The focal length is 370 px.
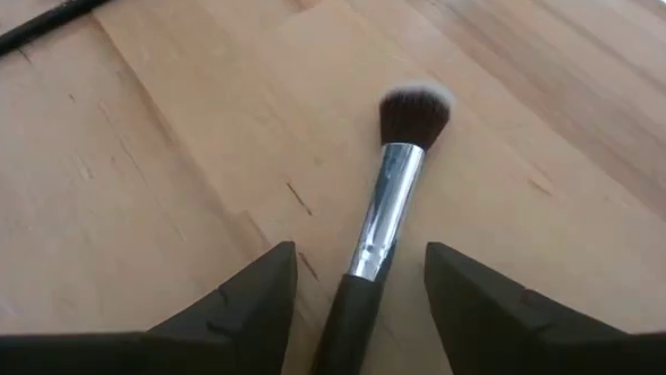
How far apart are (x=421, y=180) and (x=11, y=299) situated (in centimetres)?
12.1

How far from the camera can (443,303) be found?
3.65 inches

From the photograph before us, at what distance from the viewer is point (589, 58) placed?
0.141 meters

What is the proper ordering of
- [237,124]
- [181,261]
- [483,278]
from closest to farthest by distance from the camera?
1. [483,278]
2. [181,261]
3. [237,124]

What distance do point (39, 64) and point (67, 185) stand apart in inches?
2.12

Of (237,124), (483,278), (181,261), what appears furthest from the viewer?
(237,124)

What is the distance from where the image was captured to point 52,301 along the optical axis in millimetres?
97

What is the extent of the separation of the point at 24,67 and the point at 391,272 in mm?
146

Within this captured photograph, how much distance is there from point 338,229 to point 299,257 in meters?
0.014

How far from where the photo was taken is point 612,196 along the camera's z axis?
0.116 metres

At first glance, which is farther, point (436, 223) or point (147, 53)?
point (147, 53)

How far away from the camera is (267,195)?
11.3 centimetres

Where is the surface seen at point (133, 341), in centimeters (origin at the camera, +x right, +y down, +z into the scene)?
(-1.9, 1.5, 3.4)

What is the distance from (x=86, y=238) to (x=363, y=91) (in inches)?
3.88

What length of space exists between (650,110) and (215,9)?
6.49 inches

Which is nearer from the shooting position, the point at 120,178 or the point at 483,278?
the point at 483,278

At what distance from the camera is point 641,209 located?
115 mm

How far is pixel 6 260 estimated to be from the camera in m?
0.101

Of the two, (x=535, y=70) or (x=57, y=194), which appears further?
(x=535, y=70)

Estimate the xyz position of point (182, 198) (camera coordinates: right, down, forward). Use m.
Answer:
(-0.045, 0.003, 0.111)

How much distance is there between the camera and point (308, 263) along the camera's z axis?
0.341 feet

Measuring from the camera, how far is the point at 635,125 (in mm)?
128

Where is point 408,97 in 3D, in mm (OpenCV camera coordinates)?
(24, -29, 120)
